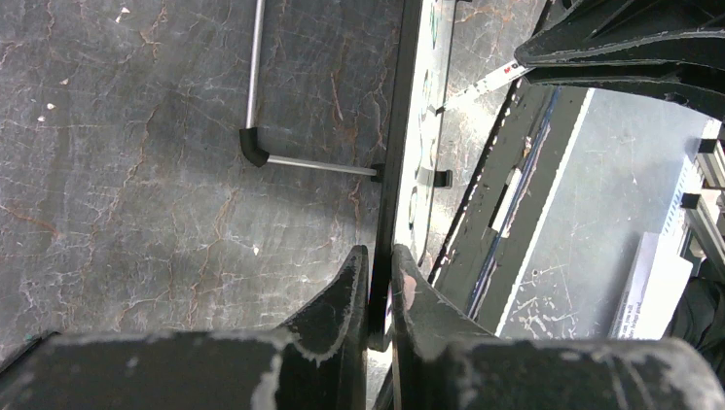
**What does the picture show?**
A gripper holds a black-edged panel upright while another dark gripper points a slim white stick at it.

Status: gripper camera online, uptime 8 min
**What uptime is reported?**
8 min

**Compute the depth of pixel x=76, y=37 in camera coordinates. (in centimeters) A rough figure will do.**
approx. 21 cm

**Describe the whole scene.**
Dark gripper fingers at the bottom hold the edge of a thin, black-edged panel with a pale, shiny face. A thin metal rod with a black corner joint is attached to the panel's side, and another dark gripper at the upper right holds a slim white stick against its face. Below is a grey, cracked surface, with boxes or papers at the right.

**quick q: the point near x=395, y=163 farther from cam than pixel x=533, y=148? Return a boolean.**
false

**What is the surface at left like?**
Grey, with cracks and brownish veins

